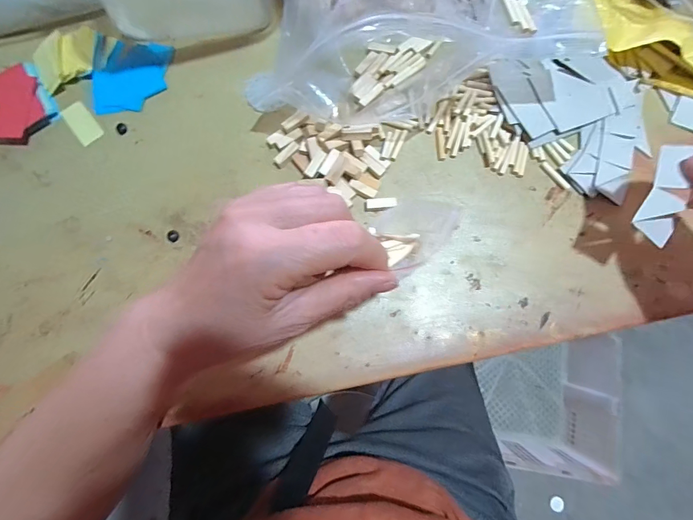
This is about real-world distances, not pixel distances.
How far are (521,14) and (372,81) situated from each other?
125 millimetres

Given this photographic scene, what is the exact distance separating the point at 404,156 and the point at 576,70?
172 millimetres

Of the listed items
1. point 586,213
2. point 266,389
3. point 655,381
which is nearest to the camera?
point 266,389

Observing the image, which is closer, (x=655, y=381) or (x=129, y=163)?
(x=129, y=163)

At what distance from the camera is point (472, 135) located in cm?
31.7

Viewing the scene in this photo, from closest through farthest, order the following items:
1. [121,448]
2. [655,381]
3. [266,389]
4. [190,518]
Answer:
[121,448]
[266,389]
[190,518]
[655,381]

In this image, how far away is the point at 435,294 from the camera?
29.7cm

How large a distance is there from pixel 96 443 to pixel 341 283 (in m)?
0.16

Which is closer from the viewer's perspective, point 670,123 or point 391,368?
point 391,368

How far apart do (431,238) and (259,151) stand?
0.560 ft

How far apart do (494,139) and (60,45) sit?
416mm

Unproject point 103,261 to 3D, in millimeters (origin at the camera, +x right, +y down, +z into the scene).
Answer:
(-201, 1, 301)

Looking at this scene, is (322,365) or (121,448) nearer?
(121,448)

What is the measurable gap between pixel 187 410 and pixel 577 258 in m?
0.33

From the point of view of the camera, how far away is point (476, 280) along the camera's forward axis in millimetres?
301

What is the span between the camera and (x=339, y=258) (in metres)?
0.17

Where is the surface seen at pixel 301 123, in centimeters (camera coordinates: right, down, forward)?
(-3.9, -12.1, 31.7)

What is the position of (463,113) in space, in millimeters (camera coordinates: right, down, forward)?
(103, -129, 315)

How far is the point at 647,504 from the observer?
39.41 inches

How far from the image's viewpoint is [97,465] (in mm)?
209

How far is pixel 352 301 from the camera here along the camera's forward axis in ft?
0.62

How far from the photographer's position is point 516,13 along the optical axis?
0.27 meters

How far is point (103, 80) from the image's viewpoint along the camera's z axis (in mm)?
336
